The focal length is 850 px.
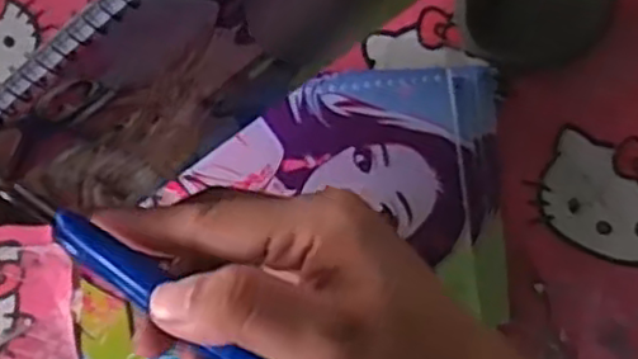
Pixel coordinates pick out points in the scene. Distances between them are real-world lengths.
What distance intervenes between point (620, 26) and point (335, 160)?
0.637 feet

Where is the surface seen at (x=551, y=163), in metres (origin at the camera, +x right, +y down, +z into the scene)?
(0.132, -0.009, 0.476)

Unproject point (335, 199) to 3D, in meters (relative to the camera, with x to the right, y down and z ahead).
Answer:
(0.005, 0.006, 0.267)

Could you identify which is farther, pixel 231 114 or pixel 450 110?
pixel 450 110

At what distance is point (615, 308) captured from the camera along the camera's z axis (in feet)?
1.495

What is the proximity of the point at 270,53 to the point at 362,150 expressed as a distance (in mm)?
101

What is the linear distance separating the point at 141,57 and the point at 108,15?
1.48 inches

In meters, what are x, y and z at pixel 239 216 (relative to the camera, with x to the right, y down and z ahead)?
(-0.025, 0.011, 0.267)

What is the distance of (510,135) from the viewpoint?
1.595 feet

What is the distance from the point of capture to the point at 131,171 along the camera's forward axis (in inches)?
14.59

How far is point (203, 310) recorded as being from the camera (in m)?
0.241

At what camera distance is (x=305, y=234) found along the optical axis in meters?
0.262

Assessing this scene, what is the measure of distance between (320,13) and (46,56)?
0.438ft

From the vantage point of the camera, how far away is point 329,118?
451 mm

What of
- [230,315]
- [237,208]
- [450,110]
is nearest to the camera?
[230,315]

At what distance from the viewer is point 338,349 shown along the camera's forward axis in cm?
24.0

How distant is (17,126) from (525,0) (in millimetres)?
309

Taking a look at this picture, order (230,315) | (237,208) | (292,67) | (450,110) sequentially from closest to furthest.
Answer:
(230,315)
(237,208)
(292,67)
(450,110)

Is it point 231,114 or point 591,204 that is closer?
point 231,114

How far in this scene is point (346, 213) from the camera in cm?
26.3

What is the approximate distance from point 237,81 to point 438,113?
0.127m

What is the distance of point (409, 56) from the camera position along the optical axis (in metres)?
0.497

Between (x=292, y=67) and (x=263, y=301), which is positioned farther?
(x=292, y=67)
